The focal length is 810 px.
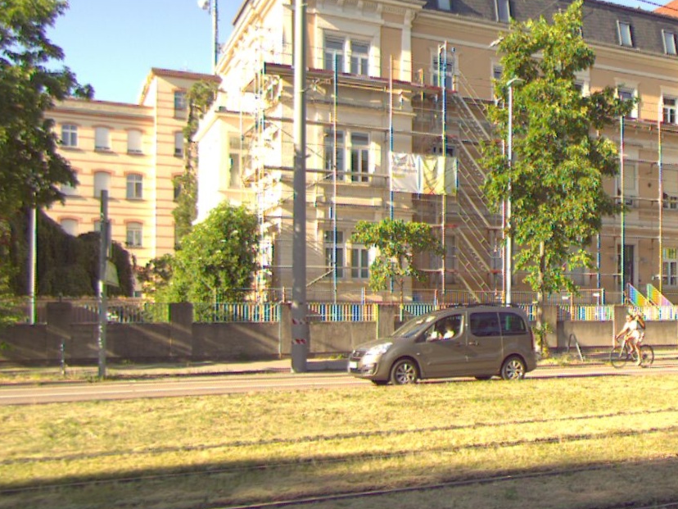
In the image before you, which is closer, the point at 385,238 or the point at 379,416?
the point at 379,416

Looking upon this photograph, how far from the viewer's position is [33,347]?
83.4 feet

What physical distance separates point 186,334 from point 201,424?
51.8 ft

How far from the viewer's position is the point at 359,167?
3878cm

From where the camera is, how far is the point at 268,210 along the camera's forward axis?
37.9 metres

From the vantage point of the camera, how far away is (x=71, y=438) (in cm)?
1038

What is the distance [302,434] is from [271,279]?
2724cm

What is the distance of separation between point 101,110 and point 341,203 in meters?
44.9

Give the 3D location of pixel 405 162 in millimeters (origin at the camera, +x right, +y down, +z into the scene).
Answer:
(3100, -3994, 36771)

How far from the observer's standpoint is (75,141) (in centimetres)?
7488

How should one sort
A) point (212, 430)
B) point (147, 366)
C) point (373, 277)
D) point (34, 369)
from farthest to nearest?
1. point (373, 277)
2. point (147, 366)
3. point (34, 369)
4. point (212, 430)

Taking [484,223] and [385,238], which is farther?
[484,223]

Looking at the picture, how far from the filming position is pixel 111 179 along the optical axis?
248 ft

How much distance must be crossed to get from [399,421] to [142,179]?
6832 cm

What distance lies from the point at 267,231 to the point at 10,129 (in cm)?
1741

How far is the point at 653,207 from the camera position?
43352 mm

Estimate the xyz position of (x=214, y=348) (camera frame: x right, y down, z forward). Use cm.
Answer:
(-387, 293, 2693)

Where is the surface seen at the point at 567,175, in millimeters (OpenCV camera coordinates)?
(6923, -2313, 23735)

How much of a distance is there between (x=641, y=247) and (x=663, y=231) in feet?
5.95

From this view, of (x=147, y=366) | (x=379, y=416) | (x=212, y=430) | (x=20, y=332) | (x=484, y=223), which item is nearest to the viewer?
(x=212, y=430)

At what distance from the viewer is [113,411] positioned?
12412 mm

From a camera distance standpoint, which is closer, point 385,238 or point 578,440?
point 578,440

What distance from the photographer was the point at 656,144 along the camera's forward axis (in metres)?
43.3
